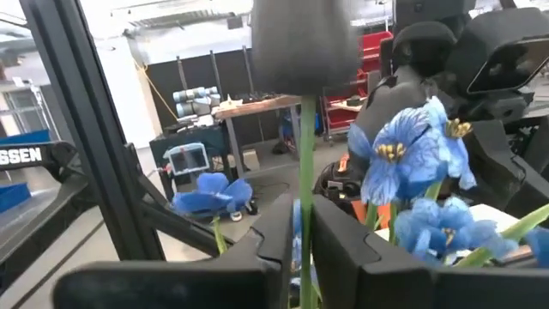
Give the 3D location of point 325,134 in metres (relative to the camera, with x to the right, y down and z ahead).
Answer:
(0.741, -0.333, 4.157)

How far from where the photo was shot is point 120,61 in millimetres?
4228

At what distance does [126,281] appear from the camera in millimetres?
35

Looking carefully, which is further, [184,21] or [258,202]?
[184,21]

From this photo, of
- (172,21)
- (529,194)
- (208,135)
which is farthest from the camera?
(172,21)

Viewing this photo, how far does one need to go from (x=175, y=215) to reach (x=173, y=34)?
460.8 centimetres

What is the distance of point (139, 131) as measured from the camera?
14.183 feet

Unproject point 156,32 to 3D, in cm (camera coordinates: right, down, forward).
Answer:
(-181.5, -189.2, 419.5)

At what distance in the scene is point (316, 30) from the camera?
0.08m

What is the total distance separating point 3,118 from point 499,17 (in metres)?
4.38

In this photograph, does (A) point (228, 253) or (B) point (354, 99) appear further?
(B) point (354, 99)

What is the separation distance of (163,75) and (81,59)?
166.81 inches

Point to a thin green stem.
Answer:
[306, 172]

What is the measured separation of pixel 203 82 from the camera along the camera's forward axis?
4.20 meters

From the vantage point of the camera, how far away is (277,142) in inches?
128.12

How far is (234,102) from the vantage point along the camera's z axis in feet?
8.44

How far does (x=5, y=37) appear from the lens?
3416mm

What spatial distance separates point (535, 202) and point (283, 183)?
291.6 centimetres
